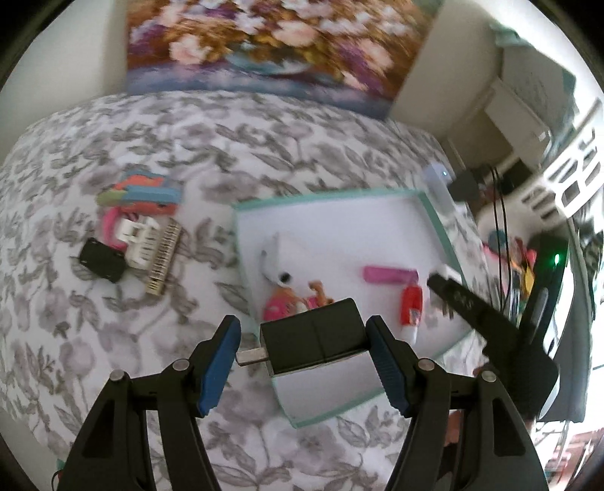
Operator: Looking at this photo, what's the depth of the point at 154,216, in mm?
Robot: 235
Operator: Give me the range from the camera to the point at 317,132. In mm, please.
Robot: 357
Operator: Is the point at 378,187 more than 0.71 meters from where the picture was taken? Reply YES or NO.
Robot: NO
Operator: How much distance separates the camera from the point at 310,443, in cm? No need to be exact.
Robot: 18
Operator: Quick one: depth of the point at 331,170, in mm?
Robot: 327
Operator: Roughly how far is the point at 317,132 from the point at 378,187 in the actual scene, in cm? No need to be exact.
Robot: 14
